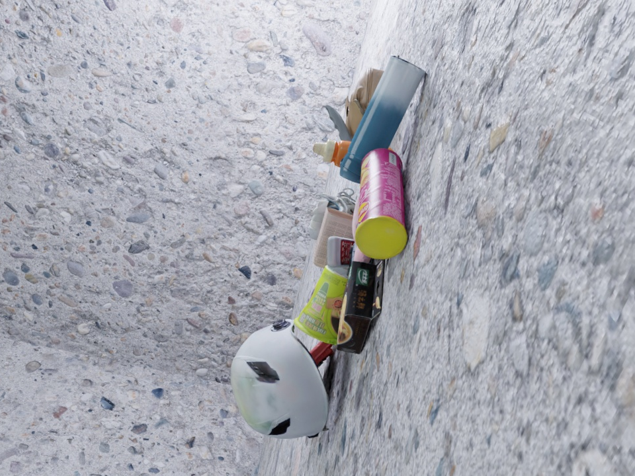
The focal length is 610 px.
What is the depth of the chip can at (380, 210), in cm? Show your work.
Opposite edges: (374, 149), (383, 259)
Real span parallel to the image plane ≈ 16.7 cm
Span in pixels = √((383 − 374)² + (259 − 149)²) = 110 px
Depth = focal length × real span ÷ span in pixels = 610 × 16.7 ÷ 110 = 92.6 cm
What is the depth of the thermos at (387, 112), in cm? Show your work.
Opposite edges: (409, 62), (352, 182)
Real span parallel to the image plane ≈ 22.3 cm
Span in pixels = √((409 − 352)² + (182 − 62)²) = 133 px
Depth = focal length × real span ÷ span in pixels = 610 × 22.3 ÷ 133 = 102.3 cm
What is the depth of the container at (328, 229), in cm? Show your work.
Opposite edges: (339, 210), (322, 267)
Real span parallel to the image plane ≈ 12.0 cm
Span in pixels = √((339 − 322)² + (267 − 210)²) = 59 px
Depth = focal length × real span ÷ span in pixels = 610 × 12.0 ÷ 59 = 124.1 cm
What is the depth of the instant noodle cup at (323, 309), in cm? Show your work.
Opposite edges: (344, 274), (310, 337)
Real span parallel to the image plane ≈ 13.0 cm
Span in pixels = √((344 − 310)² + (337 − 274)²) = 72 px
Depth = focal length × real span ÷ span in pixels = 610 × 13.0 ÷ 72 = 110.1 cm
